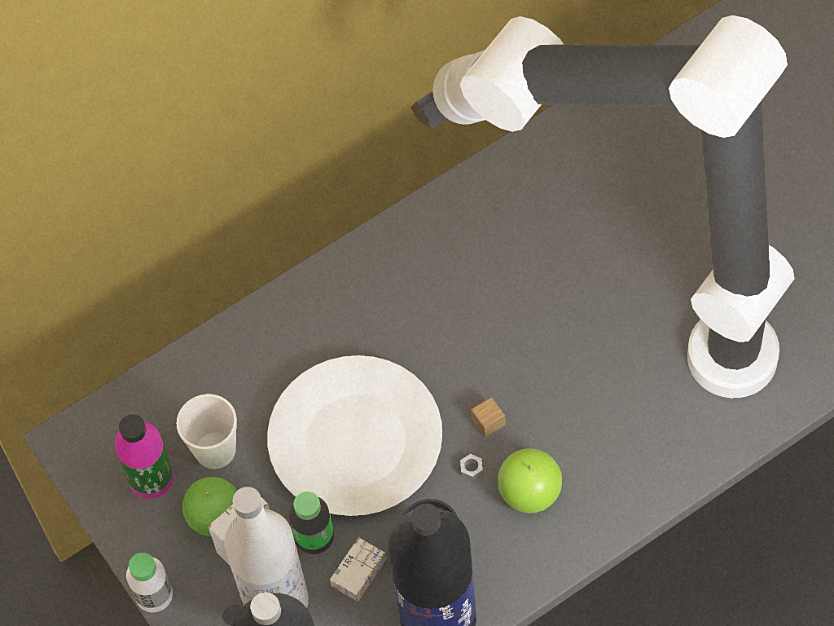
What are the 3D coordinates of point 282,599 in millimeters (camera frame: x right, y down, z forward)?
(-142, 301, 2505)

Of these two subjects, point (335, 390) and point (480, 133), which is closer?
point (335, 390)

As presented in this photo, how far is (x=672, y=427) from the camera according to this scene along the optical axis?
112.62 inches

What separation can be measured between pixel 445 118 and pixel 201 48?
0.303 meters

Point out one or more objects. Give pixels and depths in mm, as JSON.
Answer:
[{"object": "nut", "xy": [473, 473], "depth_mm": 2831}, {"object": "coin", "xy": [230, 614], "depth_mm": 2778}]

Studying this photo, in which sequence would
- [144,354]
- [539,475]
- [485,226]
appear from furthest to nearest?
[144,354] → [485,226] → [539,475]

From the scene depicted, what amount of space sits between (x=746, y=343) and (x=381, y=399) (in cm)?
44.6

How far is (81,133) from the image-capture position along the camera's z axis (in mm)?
2772

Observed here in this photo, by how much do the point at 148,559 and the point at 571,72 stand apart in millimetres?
747

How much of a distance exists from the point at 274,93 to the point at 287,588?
2.133 ft

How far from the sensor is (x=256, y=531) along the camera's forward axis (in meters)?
2.556

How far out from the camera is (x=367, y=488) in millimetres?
2837

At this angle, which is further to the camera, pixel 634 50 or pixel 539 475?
pixel 539 475

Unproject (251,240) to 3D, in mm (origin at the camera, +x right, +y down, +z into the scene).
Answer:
(-223, -97, 3207)

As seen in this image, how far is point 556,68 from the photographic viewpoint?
8.122ft

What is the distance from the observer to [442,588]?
2558 mm

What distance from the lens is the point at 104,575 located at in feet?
11.795

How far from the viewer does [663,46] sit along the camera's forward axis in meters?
2.424
